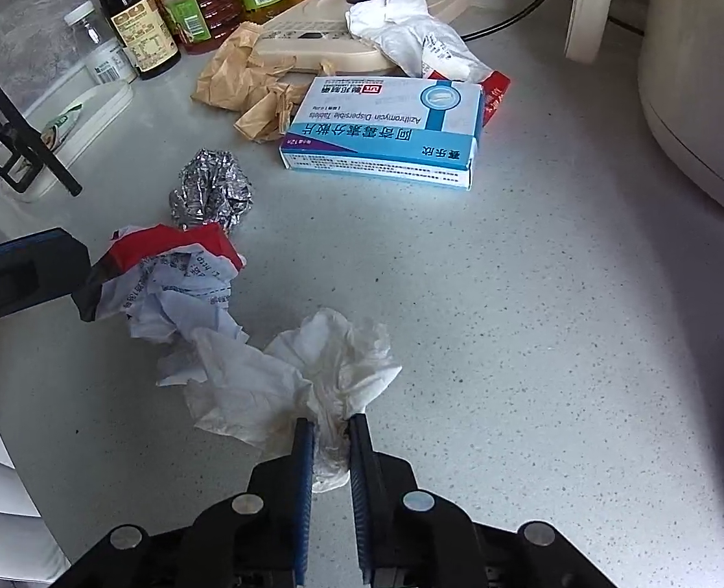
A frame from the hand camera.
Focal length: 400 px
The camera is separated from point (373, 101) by 8.1 inches.
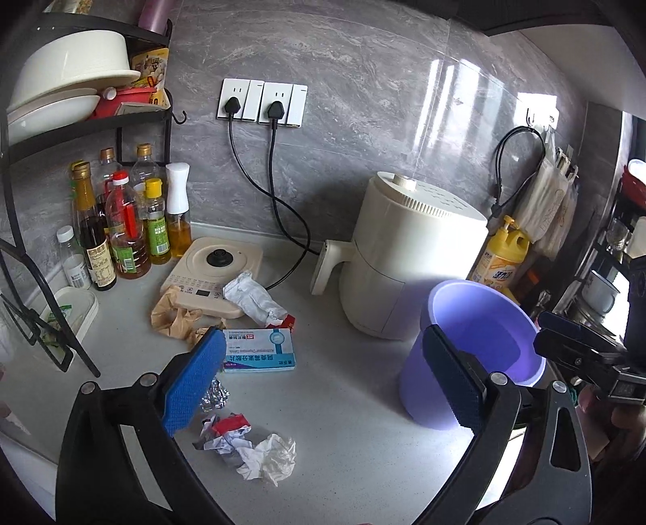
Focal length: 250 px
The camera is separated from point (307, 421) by 10.9 inches.
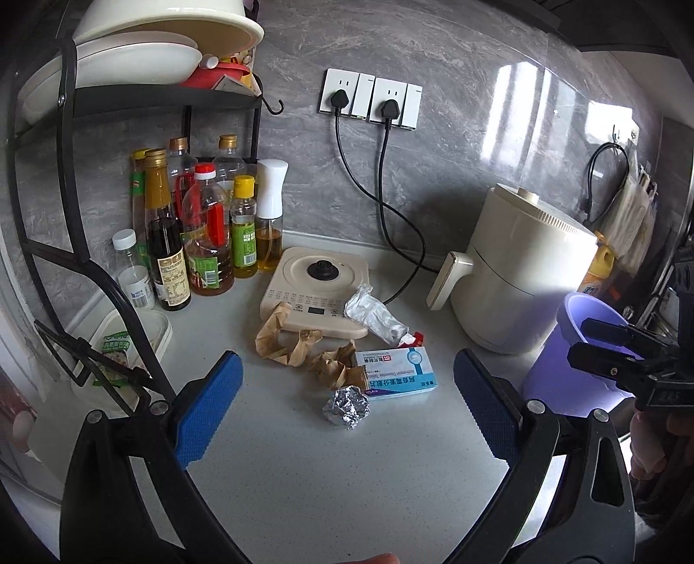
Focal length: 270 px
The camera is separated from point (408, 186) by 19.3 inches.
